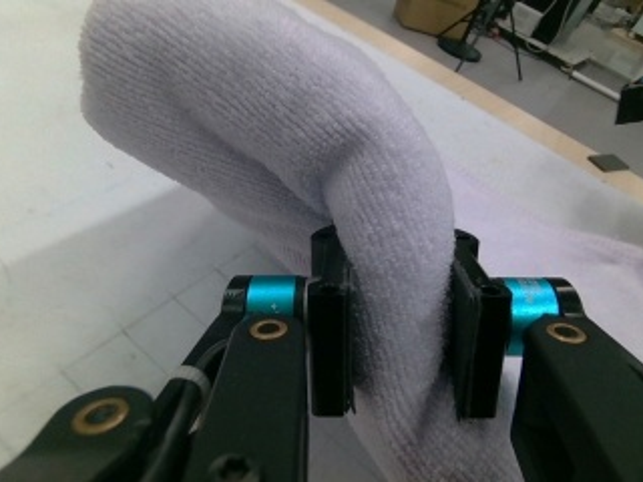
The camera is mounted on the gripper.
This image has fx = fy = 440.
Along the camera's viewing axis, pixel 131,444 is 2 inches out.
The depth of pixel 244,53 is 3 inches.
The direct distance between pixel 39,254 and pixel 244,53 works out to 5 inches.
